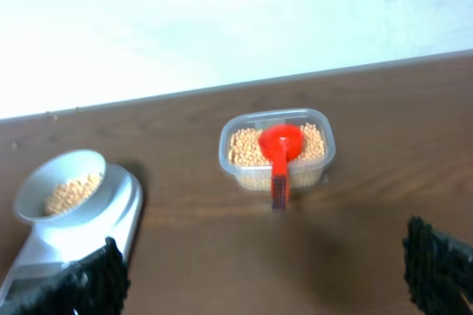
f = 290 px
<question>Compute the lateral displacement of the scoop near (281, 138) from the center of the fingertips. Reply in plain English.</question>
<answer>Roughly 0.036 m to the right.</answer>
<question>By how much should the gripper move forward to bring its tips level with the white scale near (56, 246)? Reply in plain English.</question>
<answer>Estimated 0.217 m.</answer>
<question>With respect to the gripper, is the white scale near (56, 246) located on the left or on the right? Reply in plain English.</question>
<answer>Left for the white scale near (56, 246).</answer>
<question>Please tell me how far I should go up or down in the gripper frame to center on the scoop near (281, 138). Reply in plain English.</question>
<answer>In the gripper frame, the vertical correction needed to align with the scoop near (281, 138) is 0.074 m down.</answer>
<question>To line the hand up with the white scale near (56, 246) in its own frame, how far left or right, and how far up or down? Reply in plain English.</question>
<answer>You'd move 0.266 m to the left and 0.194 m down.</answer>
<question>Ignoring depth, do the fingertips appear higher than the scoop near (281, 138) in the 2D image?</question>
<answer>No.</answer>
